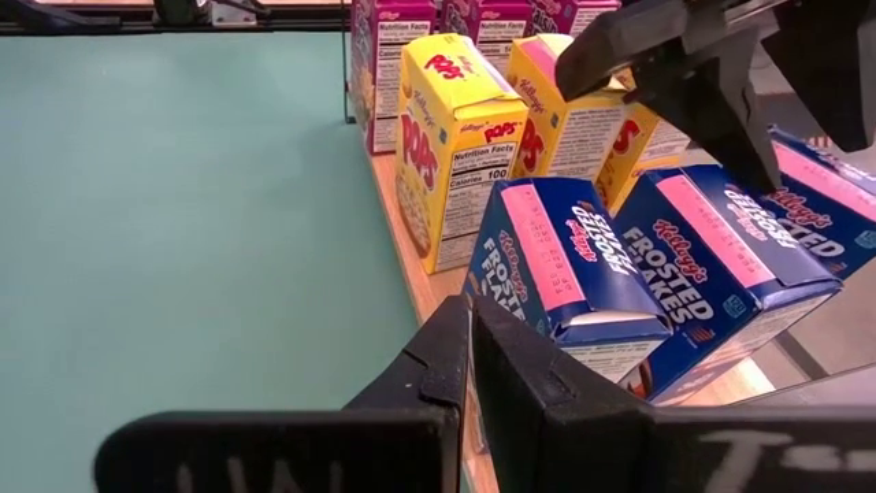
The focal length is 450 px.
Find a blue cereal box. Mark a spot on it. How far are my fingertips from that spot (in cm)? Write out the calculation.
Where the fingertips would meet: at (479, 319), depth ≈ 10.9 cm
Blue cereal box: at (552, 266), depth ≈ 14.3 cm
Ahead = object depth − fingertip depth = 14.3 − 10.9 = 3.4 cm
Right of the fingertips ≈ 2.7 cm
Down from the fingertips ≈ -1.1 cm
Total distance = √(ahead² + right² + down²) = √(3.4² + 2.7² + (-1.1)²) = 4.5 cm
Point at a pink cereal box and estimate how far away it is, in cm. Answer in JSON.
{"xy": [378, 29], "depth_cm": 29.1}
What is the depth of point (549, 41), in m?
0.259
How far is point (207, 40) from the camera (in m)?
0.549
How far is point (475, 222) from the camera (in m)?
0.265
